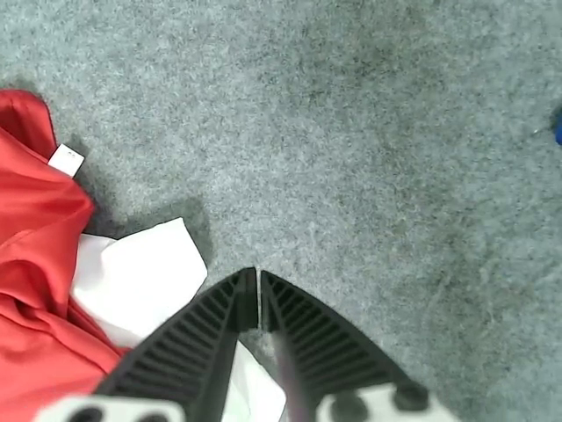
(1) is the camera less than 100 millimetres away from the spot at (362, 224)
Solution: nope
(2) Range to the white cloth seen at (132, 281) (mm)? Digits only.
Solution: 210
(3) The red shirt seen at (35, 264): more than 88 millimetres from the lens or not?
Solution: yep
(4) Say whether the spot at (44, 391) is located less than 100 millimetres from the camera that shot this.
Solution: nope
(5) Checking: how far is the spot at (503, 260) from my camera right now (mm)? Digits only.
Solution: 228
